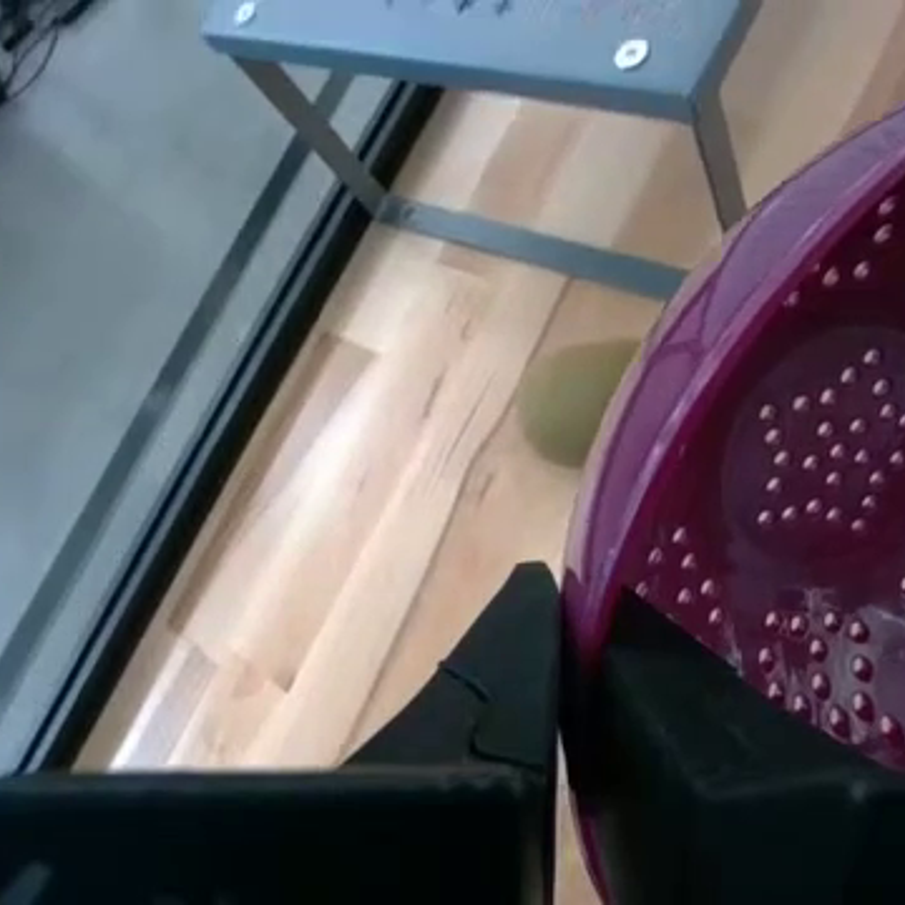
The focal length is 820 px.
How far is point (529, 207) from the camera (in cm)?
40.4
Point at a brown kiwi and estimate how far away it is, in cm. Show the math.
Position in the image: (574, 400)
Opposite edges: (538, 453), (591, 342)
Size in pixels = sqrt((591 - 538)^2 + (453 - 342)^2) = 123 px
Real size ≈ 4.8 cm
Distance = focal length * real size / size in pixels = 820 * 4.8 / 123 = 32.0 cm
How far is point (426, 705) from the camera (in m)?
0.069
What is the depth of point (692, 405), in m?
0.083
